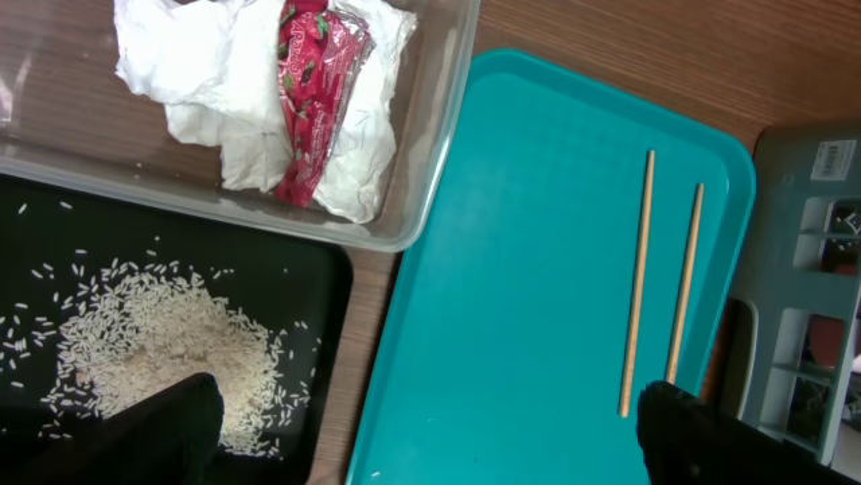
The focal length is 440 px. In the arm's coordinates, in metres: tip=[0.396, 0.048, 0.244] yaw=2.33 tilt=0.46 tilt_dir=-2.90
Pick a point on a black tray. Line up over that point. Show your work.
Black tray: pixel (112, 228)
Going straight down, the gripper lands at: (352, 269)
Error right in the picture ≈ -0.162 m
Error up in the picture ≈ 0.031 m
Picture right, in the arm's axes = (cos(yaw), sin(yaw)) = (cos(2.33), sin(2.33)) = (-0.688, 0.725)
Picture up, in the arm's axes = (-sin(yaw), cos(yaw)) = (-0.725, -0.688)
Move = error right · picture right + error up · picture up = -0.162 · (-0.688, 0.725) + 0.031 · (-0.725, -0.688) = (0.089, -0.139) m
Target = tip + move = (0.396, 0.048) + (0.089, -0.139) = (0.485, -0.091) m
Length of the move = √(0.089² + (-0.139)²) = 0.165 m
Lined up already (within 0.02 m)? 0.165 ≥ 0.02, so no
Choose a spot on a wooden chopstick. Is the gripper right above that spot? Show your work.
Wooden chopstick: pixel (650, 166)
Going straight down, the gripper lands at: (352, 269)
Error right in the picture ≈ 0.261 m
Error up in the picture ≈ 0.087 m
Picture right, in the arm's axes = (cos(yaw), sin(yaw)) = (cos(2.33), sin(2.33)) = (-0.688, 0.725)
Picture up, in the arm's axes = (-sin(yaw), cos(yaw)) = (-0.725, -0.688)
Move = error right · picture right + error up · picture up = 0.261 · (-0.688, 0.725) + 0.087 · (-0.725, -0.688) = (-0.243, 0.129) m
Target = tip + move = (0.396, 0.048) + (-0.243, 0.129) = (0.153, 0.177) m
Length of the move = √((-0.243)² + 0.129²) = 0.275 m
Lined up (within 0.02 m)? 0.275 ≥ 0.02, so no
